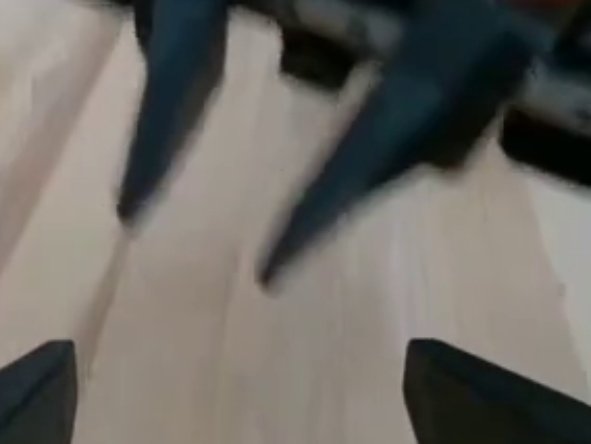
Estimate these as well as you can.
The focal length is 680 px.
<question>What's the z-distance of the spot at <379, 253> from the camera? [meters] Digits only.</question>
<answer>0.313</answer>
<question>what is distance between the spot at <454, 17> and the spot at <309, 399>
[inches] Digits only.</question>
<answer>5.7</answer>
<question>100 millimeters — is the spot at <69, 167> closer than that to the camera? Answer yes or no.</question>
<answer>No.</answer>
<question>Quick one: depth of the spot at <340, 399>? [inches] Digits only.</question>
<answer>9.9</answer>
